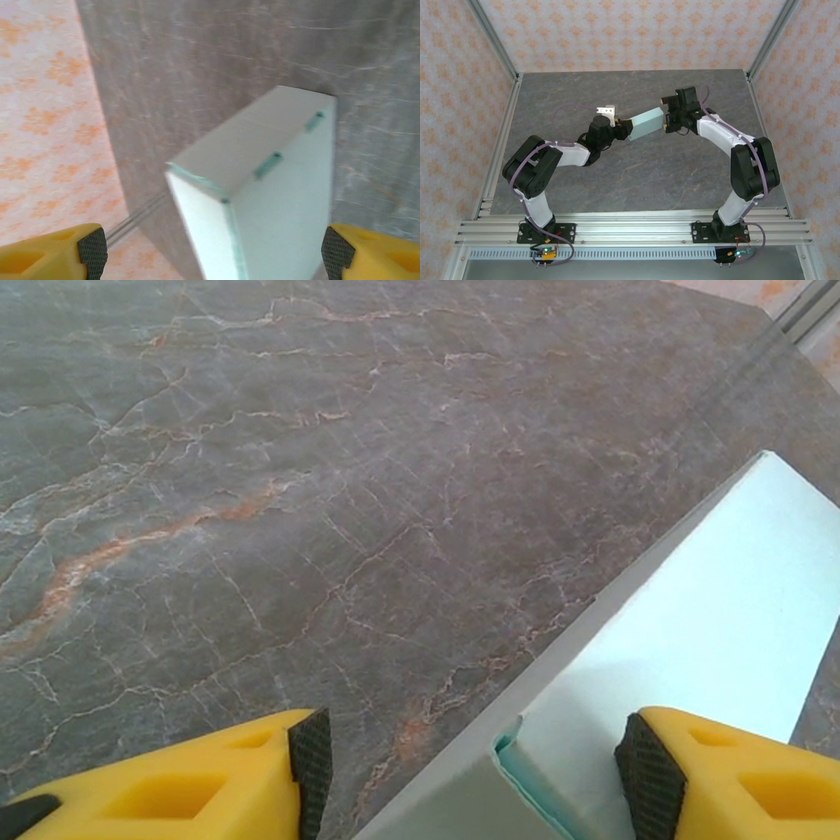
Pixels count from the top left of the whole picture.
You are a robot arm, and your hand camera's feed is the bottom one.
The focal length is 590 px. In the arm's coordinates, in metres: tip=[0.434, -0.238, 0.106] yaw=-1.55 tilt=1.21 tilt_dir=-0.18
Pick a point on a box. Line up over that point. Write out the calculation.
Box: pixel (717, 609)
Spot straight below the gripper: (477, 737)
Error right in the image ≈ 0.055 m
Error up in the image ≈ 0.034 m
Image right, in the arm's axes = (cos(yaw), sin(yaw)) = (cos(-1.55), sin(-1.55)) = (0.021, -1.000)
Image up, in the arm's axes = (-sin(yaw), cos(yaw)) = (1.000, 0.021)
Move = error right × image right + error up × image up = 0.055 × (0.021, -1.000) + 0.034 × (1.000, 0.021) = (0.035, -0.054) m
Goal = tip + move = (0.434, -0.238) + (0.035, -0.054) = (0.469, -0.292) m
Length of the move = √(0.035² + (-0.054)²) = 0.064 m
Lined up already (within 0.02 m)? 0.064 ≥ 0.02, so no
